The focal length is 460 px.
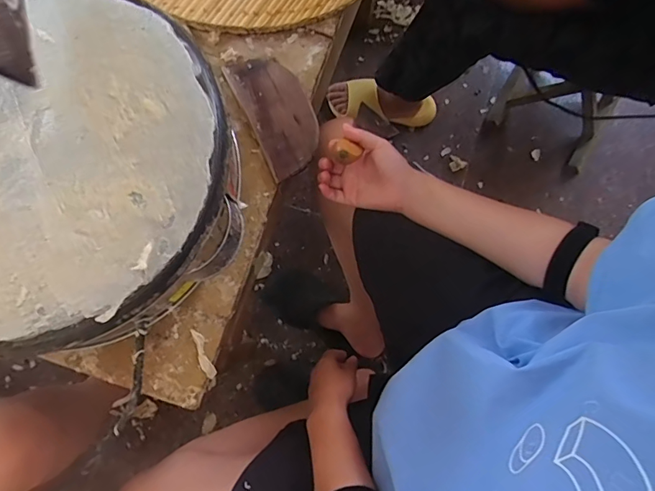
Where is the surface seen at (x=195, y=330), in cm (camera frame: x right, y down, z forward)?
(-15.4, 9.9, 53.8)

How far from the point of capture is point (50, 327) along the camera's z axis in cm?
40.2

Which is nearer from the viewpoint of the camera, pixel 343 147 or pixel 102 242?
pixel 102 242

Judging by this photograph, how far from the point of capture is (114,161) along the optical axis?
0.424m

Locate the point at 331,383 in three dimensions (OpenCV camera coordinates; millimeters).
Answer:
(5, 164, 550)

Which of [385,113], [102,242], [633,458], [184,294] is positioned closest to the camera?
[633,458]

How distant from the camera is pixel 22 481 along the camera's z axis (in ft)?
1.702

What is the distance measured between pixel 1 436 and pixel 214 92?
0.437m

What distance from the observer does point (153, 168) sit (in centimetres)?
42.5

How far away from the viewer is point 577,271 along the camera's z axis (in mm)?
442

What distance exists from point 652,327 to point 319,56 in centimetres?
48.9

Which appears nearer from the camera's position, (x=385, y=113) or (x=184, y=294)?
(x=184, y=294)

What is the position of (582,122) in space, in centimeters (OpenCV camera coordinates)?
(54.1, -26.1, 98.0)

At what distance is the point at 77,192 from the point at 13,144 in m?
0.076

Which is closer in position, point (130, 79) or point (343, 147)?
point (130, 79)

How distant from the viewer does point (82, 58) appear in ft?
1.452

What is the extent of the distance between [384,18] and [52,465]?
43.07 inches

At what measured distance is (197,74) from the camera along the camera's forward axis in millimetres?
449

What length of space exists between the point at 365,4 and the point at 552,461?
1.030 metres

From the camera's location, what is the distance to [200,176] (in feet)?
1.403

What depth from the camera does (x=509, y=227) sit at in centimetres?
46.4

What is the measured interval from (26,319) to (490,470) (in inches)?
15.68

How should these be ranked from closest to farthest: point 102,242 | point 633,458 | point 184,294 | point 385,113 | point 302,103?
point 633,458 → point 102,242 → point 184,294 → point 302,103 → point 385,113
